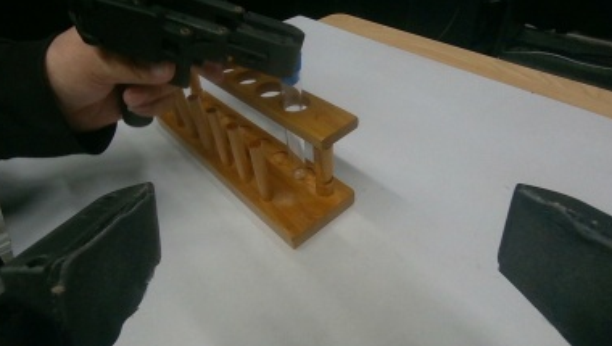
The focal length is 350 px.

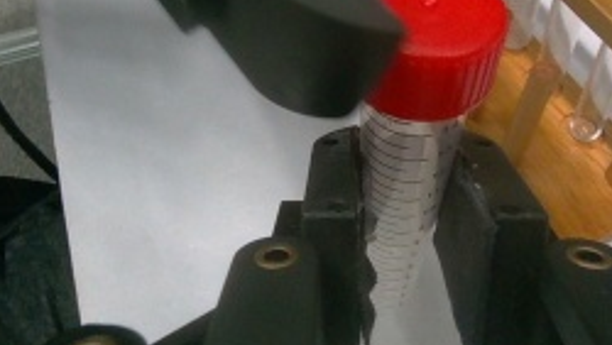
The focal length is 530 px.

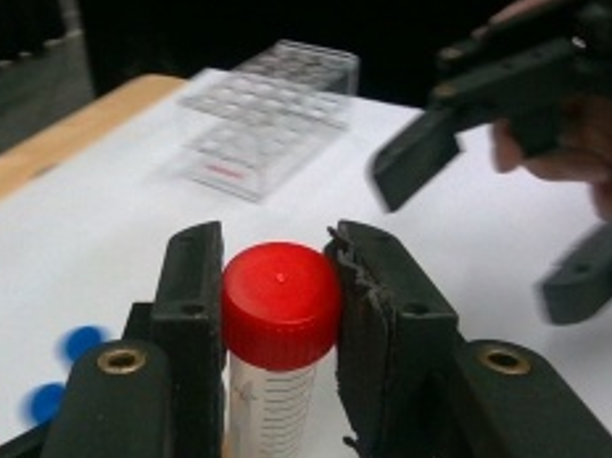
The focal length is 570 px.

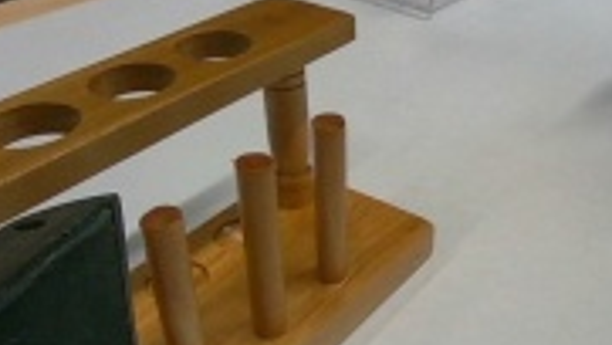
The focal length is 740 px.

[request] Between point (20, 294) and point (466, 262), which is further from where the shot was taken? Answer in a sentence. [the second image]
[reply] My answer is point (20, 294).
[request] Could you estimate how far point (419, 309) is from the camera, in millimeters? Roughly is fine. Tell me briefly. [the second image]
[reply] Somewhere near 205 mm.
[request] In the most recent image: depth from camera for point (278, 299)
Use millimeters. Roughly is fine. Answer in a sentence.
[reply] Its depth is about 211 mm.
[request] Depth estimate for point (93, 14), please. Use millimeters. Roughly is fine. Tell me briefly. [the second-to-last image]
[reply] 1440 mm or so.
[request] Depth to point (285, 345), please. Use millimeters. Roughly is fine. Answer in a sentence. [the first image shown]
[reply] Point (285, 345) sits about 212 mm away.
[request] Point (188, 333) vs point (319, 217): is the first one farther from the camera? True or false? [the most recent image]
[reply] false
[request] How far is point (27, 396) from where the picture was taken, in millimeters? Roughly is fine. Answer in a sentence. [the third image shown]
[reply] Its depth is about 303 mm.
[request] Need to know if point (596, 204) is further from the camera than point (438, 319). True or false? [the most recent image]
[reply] true
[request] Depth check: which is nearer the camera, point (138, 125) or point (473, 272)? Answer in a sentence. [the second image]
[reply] That's point (473, 272).
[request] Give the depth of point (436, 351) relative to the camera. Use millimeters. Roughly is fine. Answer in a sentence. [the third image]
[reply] It's about 75 mm away.
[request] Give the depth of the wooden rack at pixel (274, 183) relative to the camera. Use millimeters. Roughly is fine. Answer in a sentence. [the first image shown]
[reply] Its depth is about 295 mm.
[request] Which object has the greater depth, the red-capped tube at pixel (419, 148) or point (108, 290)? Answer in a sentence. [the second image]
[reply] Point (108, 290) is the more distant one.
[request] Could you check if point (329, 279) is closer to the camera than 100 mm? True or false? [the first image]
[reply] false
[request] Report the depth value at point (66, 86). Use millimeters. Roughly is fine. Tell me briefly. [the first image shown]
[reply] Roughly 235 mm from the viewpoint.
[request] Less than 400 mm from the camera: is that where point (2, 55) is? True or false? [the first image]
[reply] true
